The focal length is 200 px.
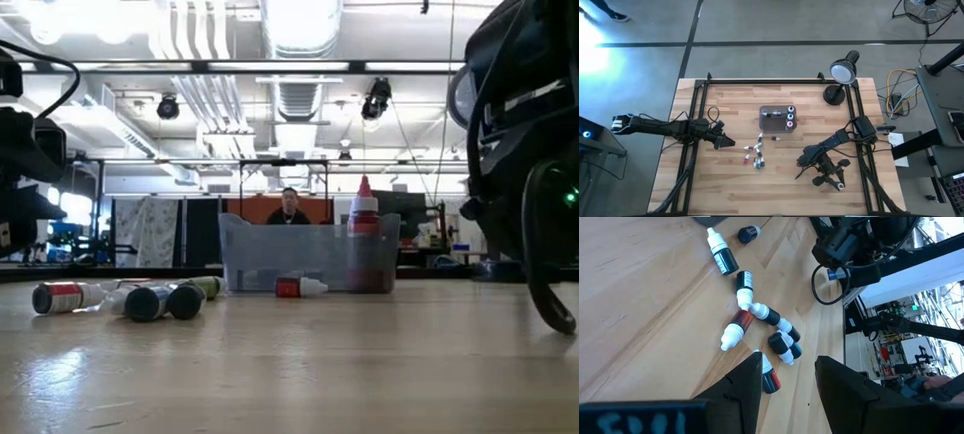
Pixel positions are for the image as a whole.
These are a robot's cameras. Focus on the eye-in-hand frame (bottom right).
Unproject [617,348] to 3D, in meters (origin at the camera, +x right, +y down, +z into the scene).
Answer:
(-0.091, 0.012, 0.112)

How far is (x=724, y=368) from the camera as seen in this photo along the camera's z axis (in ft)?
0.569

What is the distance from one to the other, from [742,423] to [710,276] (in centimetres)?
16.0

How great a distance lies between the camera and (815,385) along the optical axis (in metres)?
0.317

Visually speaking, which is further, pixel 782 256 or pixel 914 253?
pixel 914 253

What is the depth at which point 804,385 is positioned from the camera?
11.28 inches

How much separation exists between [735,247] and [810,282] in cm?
23.9

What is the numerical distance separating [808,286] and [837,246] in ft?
0.328

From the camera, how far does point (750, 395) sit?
0.071 m

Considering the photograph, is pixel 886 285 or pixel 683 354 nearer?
pixel 683 354

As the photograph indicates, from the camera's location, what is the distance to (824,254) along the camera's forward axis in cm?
34.6

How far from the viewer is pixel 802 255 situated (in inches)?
17.03

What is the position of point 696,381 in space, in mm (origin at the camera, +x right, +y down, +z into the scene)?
(-58, 41, 148)

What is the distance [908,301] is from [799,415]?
4.599 m

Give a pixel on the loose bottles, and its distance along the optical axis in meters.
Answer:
(770, 380), 0.201 meters

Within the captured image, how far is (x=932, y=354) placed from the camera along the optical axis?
11.120 ft

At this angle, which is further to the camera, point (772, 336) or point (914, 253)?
point (914, 253)

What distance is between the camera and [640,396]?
116 millimetres
